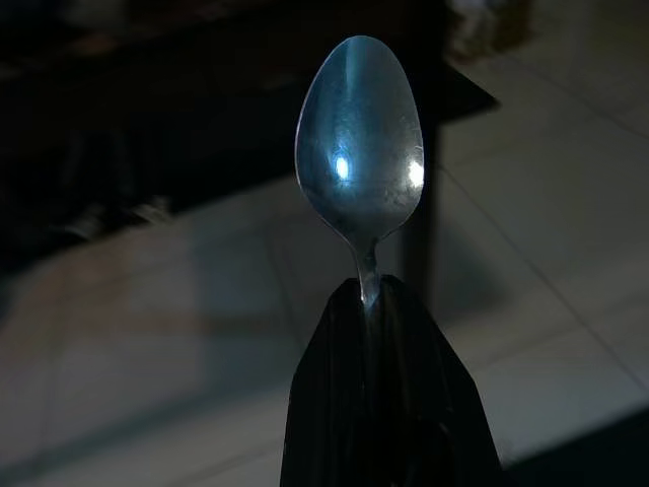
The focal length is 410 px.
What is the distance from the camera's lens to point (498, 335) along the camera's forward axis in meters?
0.806

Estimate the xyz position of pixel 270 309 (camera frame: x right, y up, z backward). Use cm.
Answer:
(-11.9, -16.3, -92.8)

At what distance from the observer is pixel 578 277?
2.802 feet

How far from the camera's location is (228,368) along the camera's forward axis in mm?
855

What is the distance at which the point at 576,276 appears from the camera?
0.856 meters

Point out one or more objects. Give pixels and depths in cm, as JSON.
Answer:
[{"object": "spoon", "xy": [357, 153], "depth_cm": 11.7}]

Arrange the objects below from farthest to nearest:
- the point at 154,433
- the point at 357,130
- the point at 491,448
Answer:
the point at 154,433 > the point at 357,130 > the point at 491,448

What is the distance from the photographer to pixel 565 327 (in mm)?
799

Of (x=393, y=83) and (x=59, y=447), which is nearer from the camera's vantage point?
(x=393, y=83)

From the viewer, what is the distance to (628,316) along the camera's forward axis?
0.796m

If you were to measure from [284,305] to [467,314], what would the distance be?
391 millimetres

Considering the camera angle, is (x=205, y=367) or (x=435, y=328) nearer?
(x=435, y=328)

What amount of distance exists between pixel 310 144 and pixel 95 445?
922 millimetres

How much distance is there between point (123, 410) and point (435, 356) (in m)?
0.936

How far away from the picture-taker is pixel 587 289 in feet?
2.739

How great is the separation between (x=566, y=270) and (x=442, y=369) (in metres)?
0.935

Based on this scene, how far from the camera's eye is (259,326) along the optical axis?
90.7 cm

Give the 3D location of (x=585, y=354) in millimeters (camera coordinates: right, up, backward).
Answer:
(489, -219, -769)
